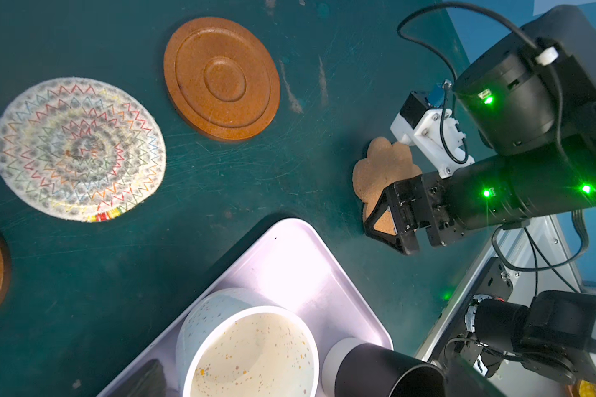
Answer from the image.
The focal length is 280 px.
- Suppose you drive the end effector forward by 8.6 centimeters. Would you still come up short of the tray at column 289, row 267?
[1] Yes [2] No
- [1]
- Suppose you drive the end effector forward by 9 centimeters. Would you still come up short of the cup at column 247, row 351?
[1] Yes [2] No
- [1]
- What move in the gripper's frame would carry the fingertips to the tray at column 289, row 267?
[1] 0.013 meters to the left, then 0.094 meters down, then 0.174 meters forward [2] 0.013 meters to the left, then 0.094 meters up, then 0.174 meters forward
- [1]
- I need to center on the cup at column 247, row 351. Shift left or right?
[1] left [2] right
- [1]
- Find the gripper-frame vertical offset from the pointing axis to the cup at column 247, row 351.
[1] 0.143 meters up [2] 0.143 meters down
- [2]
